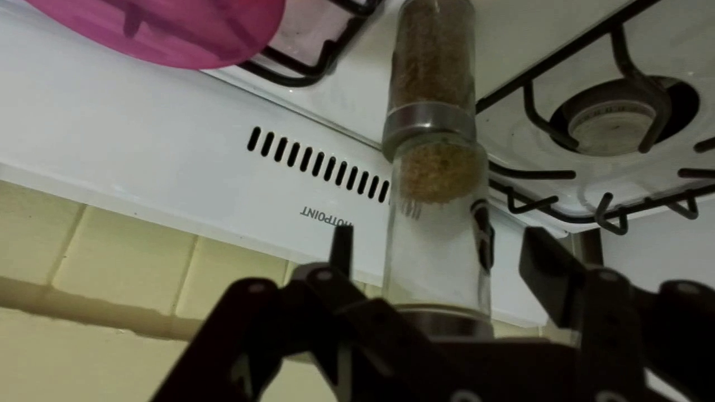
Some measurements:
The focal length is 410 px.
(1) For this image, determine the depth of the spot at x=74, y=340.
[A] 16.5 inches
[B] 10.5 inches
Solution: [B]
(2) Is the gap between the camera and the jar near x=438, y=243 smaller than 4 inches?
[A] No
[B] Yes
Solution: [A]
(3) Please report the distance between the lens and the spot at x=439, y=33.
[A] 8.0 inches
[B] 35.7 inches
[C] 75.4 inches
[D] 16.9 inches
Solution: [A]
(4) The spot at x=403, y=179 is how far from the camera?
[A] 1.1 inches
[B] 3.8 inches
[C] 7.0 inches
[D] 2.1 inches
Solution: [C]
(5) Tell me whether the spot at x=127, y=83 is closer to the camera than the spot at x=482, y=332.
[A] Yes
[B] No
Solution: [B]
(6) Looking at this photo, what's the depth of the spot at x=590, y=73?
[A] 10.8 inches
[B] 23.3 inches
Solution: [A]
